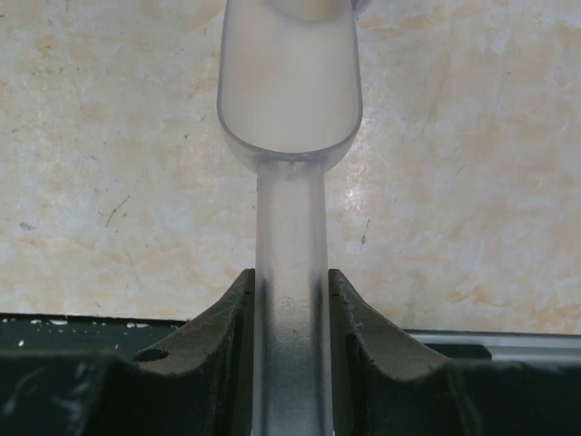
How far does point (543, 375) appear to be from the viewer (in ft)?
0.105

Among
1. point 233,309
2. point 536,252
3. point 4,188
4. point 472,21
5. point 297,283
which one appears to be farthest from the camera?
point 536,252

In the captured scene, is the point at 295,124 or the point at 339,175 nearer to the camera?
the point at 295,124

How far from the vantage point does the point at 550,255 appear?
0.335 metres

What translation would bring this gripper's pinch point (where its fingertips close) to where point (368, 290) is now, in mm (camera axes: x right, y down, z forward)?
(66, 41, 189)

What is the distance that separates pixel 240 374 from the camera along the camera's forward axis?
0.276ft

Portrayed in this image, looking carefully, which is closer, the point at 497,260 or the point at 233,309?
the point at 233,309

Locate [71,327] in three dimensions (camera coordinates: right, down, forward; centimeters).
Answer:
(-18.5, 9.3, 33.6)

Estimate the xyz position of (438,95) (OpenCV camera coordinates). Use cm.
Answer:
(11.0, -9.0, 28.5)

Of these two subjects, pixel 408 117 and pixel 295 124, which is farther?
pixel 408 117

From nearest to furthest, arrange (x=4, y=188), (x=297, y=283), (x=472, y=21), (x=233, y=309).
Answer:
(x=233, y=309) → (x=297, y=283) → (x=472, y=21) → (x=4, y=188)

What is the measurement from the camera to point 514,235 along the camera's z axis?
327mm

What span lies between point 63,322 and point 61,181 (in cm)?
12.3

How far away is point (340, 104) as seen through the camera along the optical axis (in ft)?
0.472

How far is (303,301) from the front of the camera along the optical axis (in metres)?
0.125

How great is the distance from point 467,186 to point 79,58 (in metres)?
0.298

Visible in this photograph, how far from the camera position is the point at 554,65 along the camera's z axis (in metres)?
0.281

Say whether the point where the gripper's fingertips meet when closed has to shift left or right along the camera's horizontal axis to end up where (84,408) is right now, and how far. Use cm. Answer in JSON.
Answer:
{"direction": "left", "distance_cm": 1.8}

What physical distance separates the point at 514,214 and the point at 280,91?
266mm

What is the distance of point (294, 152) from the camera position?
0.447ft

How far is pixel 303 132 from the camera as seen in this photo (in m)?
0.138

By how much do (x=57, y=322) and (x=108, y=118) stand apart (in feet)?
0.589

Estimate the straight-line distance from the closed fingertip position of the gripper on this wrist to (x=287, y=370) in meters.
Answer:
0.039

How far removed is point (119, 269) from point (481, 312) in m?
0.318

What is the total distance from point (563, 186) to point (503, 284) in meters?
0.097

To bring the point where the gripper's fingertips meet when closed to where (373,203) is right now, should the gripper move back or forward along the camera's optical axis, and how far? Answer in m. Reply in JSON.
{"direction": "forward", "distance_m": 0.163}

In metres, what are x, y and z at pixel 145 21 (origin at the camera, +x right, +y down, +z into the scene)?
(-0.095, -0.129, 0.261)
